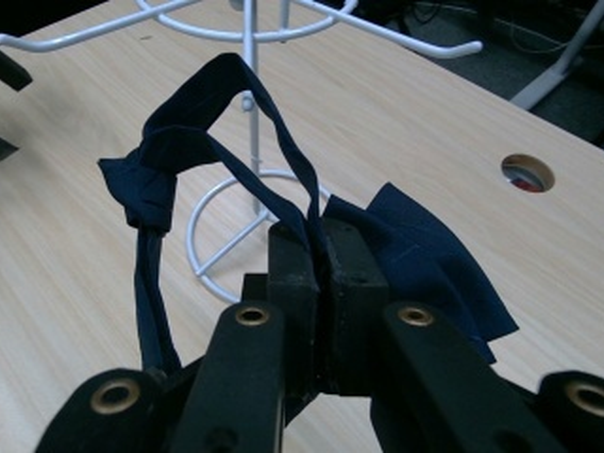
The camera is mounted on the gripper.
excess range of the surface at (444, 133) relative to the surface at (563, 295) (cm)	9
distance between the surface at (561, 110) and the surface at (385, 151) (cm)	132
the surface at (544, 204) depth value (cm)	39
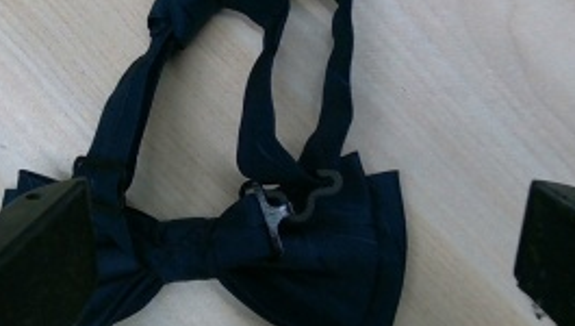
excess range of the surface at (172, 105) relative to the surface at (35, 251) (cm)	7
distance between the surface at (333, 116) and the surface at (478, 140) (cm)	4
the surface at (478, 140) depth value (cm)	14
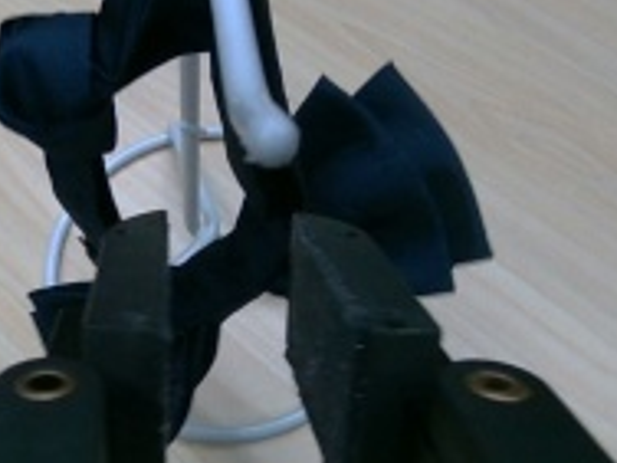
distance between the surface at (451, 336) and the surface at (73, 428) (cm)	24
the surface at (451, 336) depth value (cm)	29
